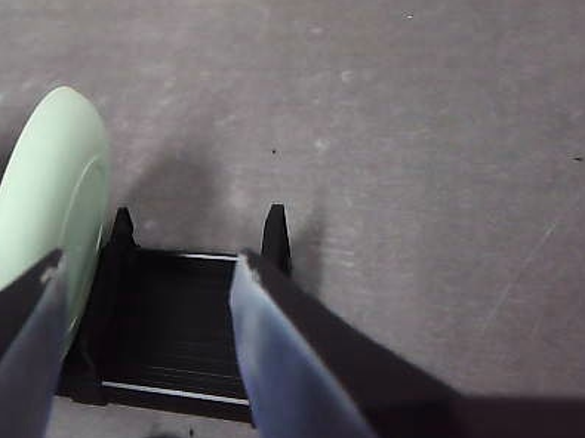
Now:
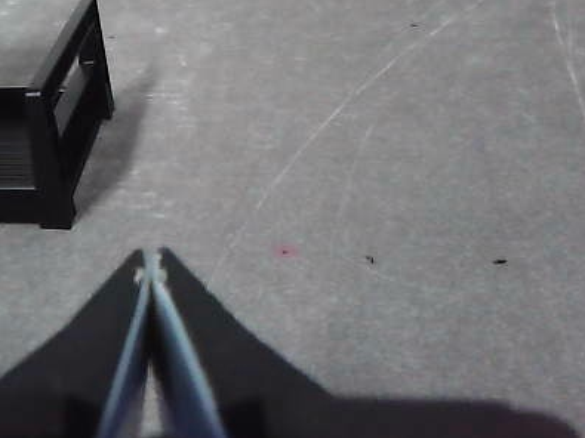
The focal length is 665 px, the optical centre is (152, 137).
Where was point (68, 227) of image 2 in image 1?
hidden
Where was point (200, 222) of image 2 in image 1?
hidden
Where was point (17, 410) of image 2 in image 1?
on the gripper
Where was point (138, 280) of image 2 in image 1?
on the gripper
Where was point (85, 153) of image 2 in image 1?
hidden
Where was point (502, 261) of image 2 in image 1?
out of view
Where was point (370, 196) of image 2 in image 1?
hidden
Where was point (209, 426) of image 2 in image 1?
on the gripper
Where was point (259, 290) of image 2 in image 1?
out of view
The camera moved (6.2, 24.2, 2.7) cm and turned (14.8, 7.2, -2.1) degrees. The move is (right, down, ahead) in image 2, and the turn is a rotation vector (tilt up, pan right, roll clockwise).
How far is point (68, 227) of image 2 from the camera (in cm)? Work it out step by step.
In image 1: hidden, so can't triangulate
Estimated depth: about 33.7 cm
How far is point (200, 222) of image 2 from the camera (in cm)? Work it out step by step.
In image 1: hidden, so can't triangulate
Estimated depth: about 33.1 cm
